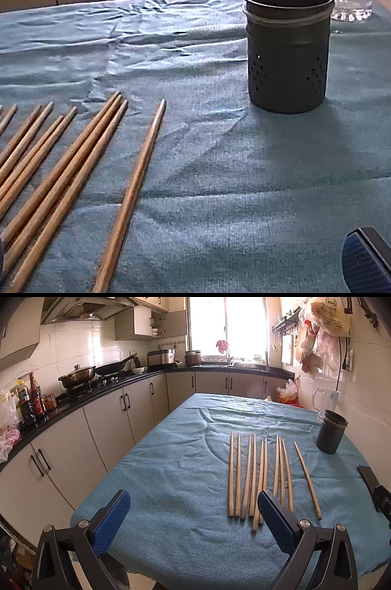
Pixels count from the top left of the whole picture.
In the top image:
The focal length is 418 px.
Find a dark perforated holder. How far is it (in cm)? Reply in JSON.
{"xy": [288, 56], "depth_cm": 33.4}
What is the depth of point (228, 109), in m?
0.382
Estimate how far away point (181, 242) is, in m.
0.248
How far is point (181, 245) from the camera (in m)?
0.246
